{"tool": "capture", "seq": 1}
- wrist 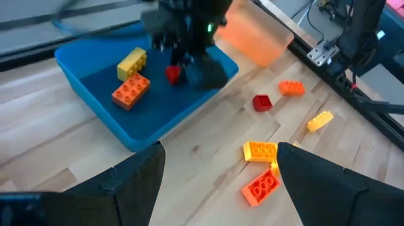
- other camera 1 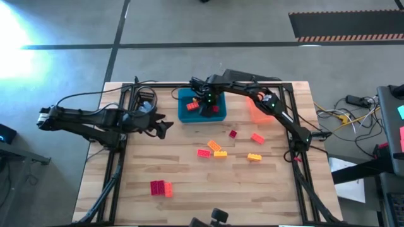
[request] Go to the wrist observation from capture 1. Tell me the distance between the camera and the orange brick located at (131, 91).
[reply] 33.8 centimeters
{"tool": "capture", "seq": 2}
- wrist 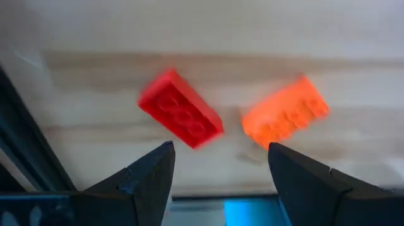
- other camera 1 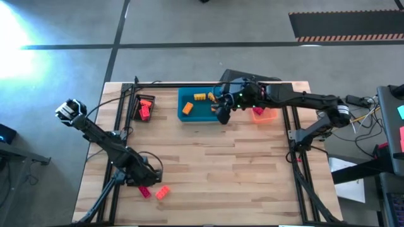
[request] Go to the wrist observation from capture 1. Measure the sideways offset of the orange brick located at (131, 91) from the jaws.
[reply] Left by 13.2 centimeters
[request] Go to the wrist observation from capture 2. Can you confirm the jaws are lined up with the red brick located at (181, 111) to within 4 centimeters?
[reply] Yes
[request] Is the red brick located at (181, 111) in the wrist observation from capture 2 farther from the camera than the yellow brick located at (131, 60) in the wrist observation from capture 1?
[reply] No
